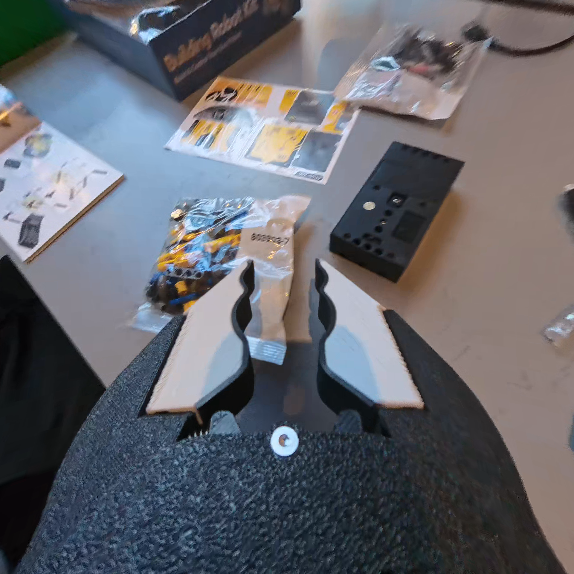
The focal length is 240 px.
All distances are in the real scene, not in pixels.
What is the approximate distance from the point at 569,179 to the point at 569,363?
14.8 cm

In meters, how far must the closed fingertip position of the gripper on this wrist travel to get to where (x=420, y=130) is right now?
0.202

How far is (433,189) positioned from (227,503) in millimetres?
209

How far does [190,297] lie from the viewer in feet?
0.577

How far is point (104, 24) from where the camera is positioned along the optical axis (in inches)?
11.28

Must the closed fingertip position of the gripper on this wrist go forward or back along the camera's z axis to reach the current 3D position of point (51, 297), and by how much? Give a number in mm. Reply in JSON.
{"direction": "forward", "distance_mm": 62}

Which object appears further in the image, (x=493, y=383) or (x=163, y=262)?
(x=163, y=262)

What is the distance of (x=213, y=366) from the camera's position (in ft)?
0.238

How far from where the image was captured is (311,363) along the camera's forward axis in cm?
16.6

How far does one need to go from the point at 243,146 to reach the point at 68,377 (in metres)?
0.327

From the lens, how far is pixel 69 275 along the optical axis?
0.221 metres

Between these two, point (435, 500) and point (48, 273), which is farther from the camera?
point (48, 273)

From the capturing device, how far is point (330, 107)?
25.9cm

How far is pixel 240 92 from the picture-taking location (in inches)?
11.48

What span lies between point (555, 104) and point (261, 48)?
33.3 centimetres

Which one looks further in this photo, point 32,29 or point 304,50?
point 32,29

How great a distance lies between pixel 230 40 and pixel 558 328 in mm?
433

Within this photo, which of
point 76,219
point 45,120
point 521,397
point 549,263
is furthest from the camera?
point 45,120

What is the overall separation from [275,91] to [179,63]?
0.112 metres

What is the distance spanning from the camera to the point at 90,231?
23.9cm

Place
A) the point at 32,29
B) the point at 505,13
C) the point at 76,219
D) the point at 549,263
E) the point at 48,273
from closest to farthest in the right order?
the point at 549,263
the point at 48,273
the point at 76,219
the point at 505,13
the point at 32,29

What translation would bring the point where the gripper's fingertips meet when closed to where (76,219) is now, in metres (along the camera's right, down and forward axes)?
(-0.216, -0.055, 0.095)

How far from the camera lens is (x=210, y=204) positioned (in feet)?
0.666

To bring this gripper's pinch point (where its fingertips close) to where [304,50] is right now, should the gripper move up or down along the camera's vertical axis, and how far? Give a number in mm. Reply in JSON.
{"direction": "up", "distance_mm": 286}

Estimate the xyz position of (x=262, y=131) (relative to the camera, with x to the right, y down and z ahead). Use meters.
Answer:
(-0.027, -0.169, 0.261)

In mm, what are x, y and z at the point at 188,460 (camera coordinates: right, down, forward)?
(-20, 35, 48)

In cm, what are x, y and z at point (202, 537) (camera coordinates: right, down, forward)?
(-1.4, 4.1, 3.9)
